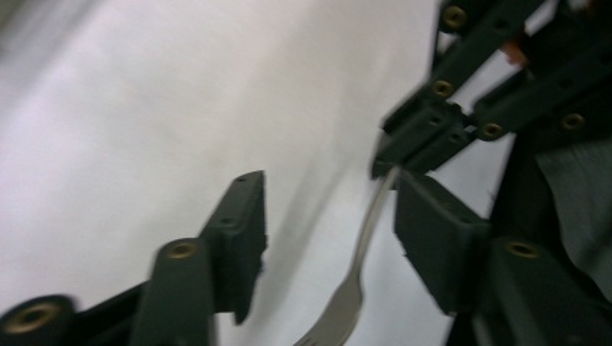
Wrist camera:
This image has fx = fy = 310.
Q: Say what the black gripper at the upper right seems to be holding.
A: It seems to be holding a fork by the end of its handle.
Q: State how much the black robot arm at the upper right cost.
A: Can't tell from the photo.
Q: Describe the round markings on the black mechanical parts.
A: The black parts are dotted with round, brass-coloured fasteners.
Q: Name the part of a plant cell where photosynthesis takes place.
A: The chloroplast
Q: Determine whether the metal fork near (x=358, y=268) is positioned at a distance of less than 60 mm from the camera. Yes or no?
A: No.
Q: Report the point-to-point distance between the spot at (x=494, y=133) and the metal fork near (x=358, y=268). In mm, please.
A: Around 78 mm.
